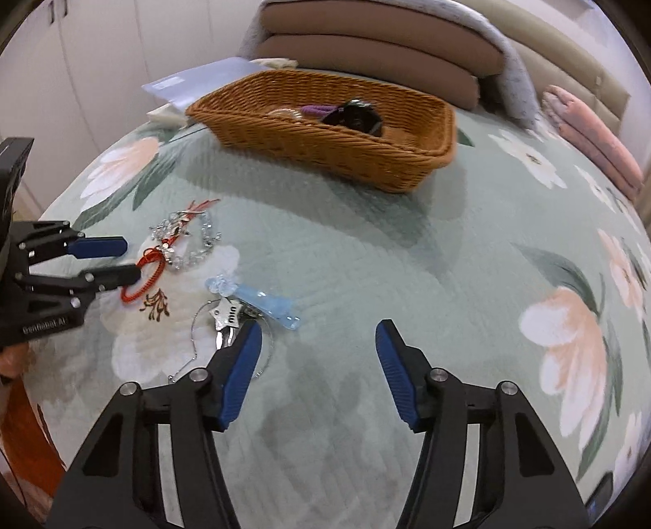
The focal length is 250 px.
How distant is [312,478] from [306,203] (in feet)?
0.685

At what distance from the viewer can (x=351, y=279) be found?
0.178 metres

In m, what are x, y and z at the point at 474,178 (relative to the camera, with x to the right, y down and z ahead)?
(0.189, -0.107, 0.266)

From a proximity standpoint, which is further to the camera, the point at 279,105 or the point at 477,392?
the point at 279,105

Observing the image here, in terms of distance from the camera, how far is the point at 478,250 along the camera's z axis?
200 mm

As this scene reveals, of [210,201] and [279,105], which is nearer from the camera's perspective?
[210,201]

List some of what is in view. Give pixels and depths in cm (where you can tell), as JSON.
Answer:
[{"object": "thin chain", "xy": [193, 334]}, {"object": "light blue hair clip", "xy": [256, 301], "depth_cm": 16.1}]

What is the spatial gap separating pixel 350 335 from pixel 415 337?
4.4 cm

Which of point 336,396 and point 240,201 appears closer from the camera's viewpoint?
point 336,396

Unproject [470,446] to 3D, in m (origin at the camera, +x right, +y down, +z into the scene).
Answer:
(0.095, 0.118, 0.111)

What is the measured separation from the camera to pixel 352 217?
211mm

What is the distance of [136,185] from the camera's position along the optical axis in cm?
23.6

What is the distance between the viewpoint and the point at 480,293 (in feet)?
0.575

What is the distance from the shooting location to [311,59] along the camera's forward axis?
1.633 ft

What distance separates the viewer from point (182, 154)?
26.7 cm

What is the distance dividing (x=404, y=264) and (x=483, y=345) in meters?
0.088

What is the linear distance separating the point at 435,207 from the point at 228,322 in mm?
207

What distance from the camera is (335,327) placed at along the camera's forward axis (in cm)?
15.8
